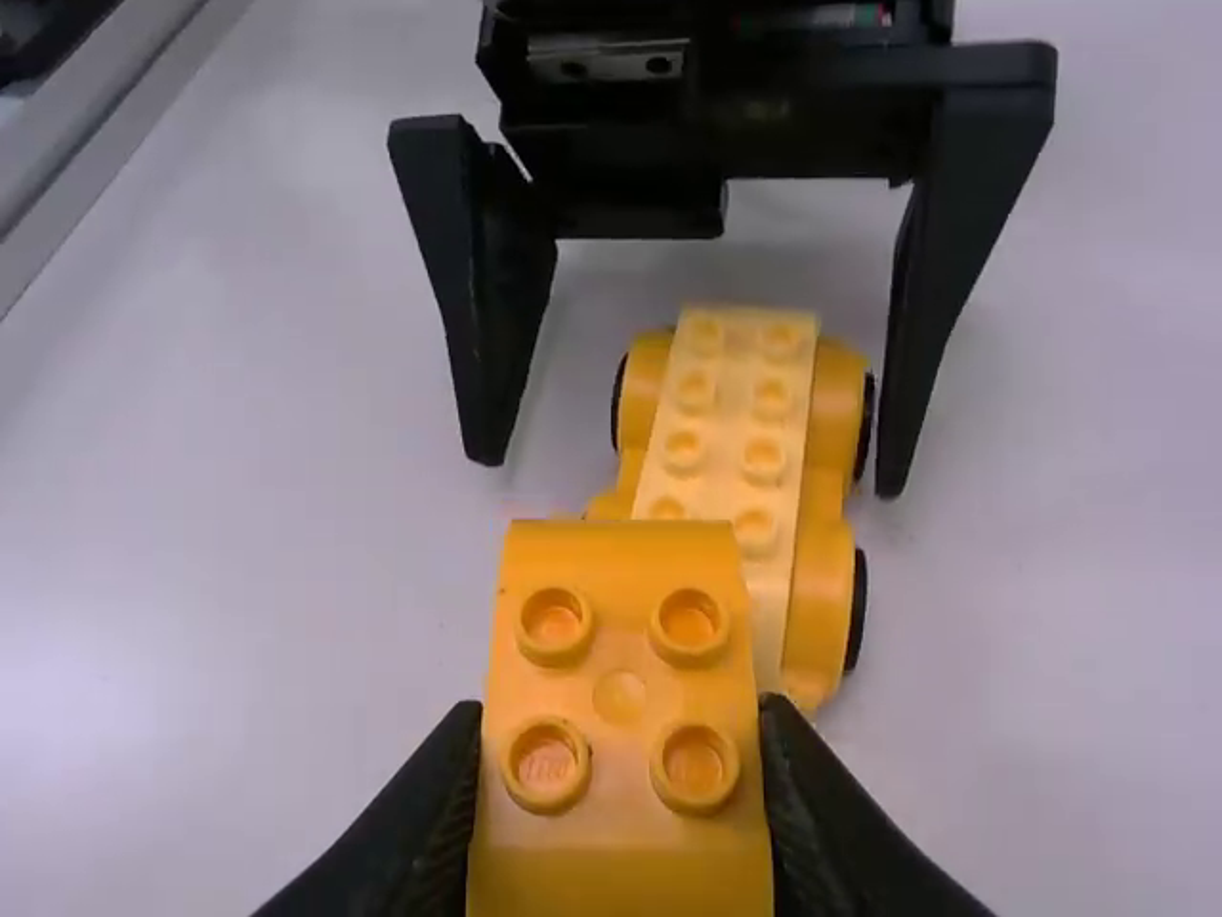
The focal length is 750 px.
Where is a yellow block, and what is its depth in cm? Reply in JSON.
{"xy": [621, 782], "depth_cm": 8.3}
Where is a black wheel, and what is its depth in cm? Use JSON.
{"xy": [860, 564], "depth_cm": 15.3}
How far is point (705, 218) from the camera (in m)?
0.204
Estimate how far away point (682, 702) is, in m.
0.088
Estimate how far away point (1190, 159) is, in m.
0.239
